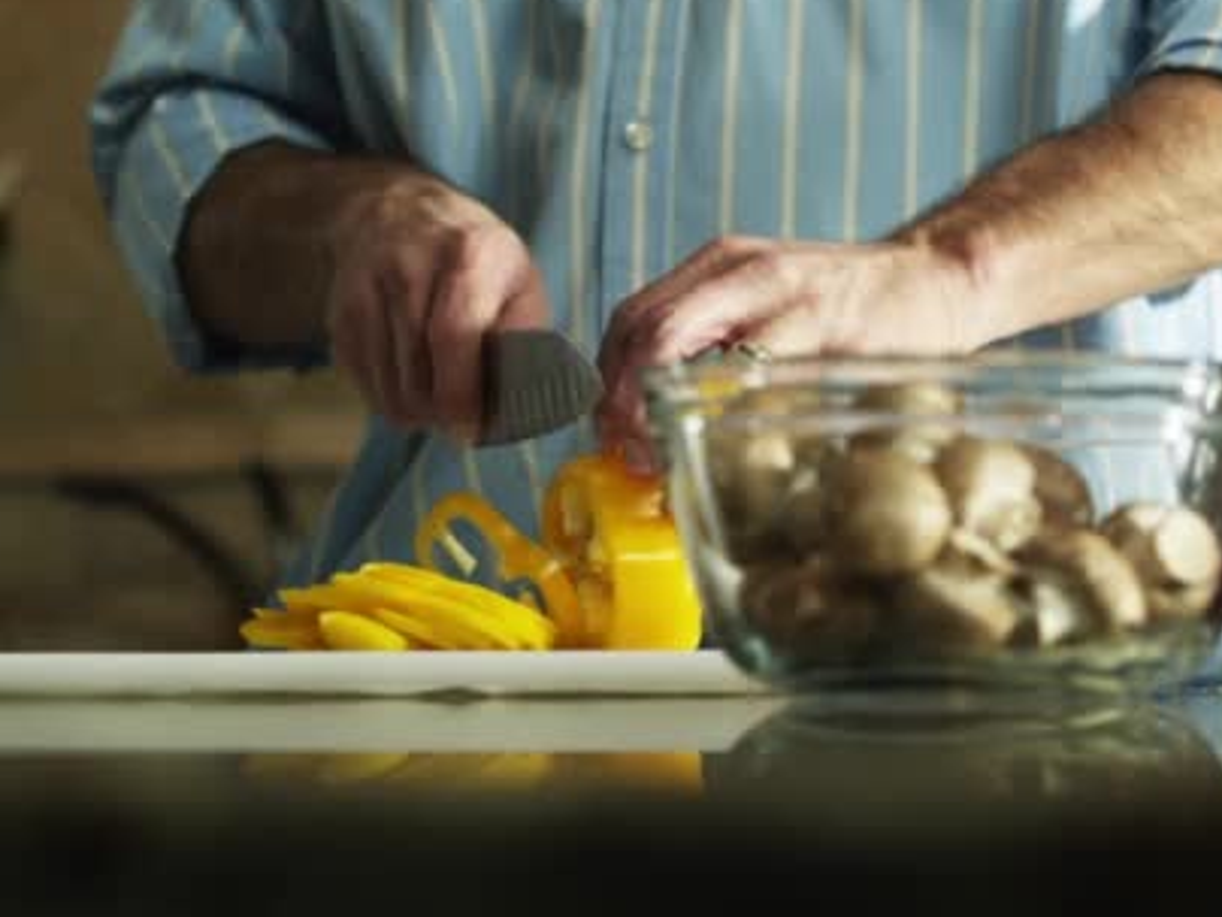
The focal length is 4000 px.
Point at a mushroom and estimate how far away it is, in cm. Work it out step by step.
Position in the image: (951, 612)
Edge pixels: (890, 615), (1020, 612)
Size in the image = sqrt((1020 - 890)^2 + (615 - 612)^2) = 130 px
True size: about 3.7 cm
Distance from the camera = focal length * true size / size in the image = 4000 * 3.7 / 130 = 113.8 cm
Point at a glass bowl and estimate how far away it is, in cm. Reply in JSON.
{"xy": [969, 516], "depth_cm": 114.0}
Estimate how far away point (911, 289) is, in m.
1.641
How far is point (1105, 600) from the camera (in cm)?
115.7
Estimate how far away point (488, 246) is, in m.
1.694
